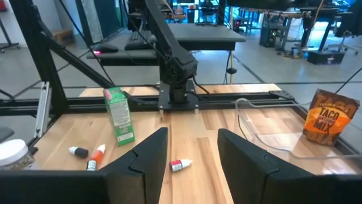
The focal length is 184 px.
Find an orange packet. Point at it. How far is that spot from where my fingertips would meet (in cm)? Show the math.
Where the fingertips would meet: pixel (197, 134), depth ≈ 10.9 cm
Orange packet: pixel (324, 118), depth ≈ 41.4 cm
Forward = object depth - fingertip depth = 41.4 - 10.9 = 30.5 cm
Right of the fingertips ≈ 32.1 cm
Down from the fingertips ≈ 1.7 cm
Distance = sqrt(forward^2 + right^2 + down^2) = sqrt(30.5^2 + 32.1^2 + 1.7^2) = 44.3 cm
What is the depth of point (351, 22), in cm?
355.0
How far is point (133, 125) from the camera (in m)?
0.51
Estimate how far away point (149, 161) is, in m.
0.07
